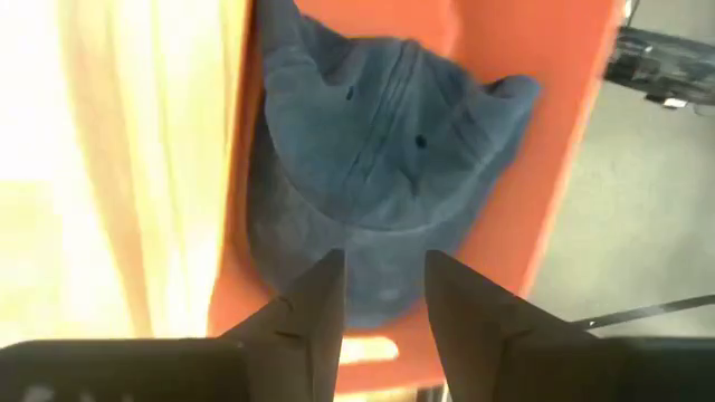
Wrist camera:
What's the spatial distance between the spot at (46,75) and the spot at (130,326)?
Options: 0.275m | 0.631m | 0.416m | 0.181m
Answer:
0.181m
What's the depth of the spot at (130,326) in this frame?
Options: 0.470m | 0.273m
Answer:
0.273m
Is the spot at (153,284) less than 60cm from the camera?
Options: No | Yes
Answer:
Yes
